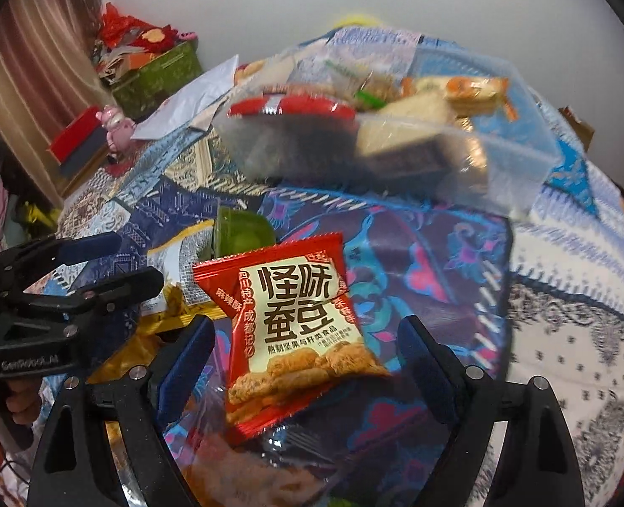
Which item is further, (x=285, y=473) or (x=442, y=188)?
(x=442, y=188)

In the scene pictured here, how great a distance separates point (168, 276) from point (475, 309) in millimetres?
193

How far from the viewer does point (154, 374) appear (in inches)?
2.56

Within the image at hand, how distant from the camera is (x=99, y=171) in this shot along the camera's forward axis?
0.65 meters

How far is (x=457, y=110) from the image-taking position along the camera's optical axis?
0.17 m

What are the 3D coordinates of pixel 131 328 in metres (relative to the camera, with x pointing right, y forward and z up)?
(-0.133, 0.153, -0.056)

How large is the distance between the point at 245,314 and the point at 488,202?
0.18 m

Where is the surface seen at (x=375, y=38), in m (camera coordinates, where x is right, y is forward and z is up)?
(0.113, 0.325, 0.371)

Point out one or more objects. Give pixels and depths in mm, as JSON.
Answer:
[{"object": "red bean snack packet", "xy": [296, 331], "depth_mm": 112}]

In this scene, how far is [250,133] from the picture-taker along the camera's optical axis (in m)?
0.18

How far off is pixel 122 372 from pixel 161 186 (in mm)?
212

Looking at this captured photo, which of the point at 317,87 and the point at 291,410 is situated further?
the point at 317,87

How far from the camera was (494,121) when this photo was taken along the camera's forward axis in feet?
0.68

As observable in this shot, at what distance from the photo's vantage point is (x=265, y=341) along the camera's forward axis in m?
0.10

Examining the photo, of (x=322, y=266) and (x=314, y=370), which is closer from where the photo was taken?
(x=314, y=370)

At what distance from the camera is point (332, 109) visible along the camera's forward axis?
142 millimetres

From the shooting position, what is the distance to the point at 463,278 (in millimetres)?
141

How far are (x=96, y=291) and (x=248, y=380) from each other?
91mm
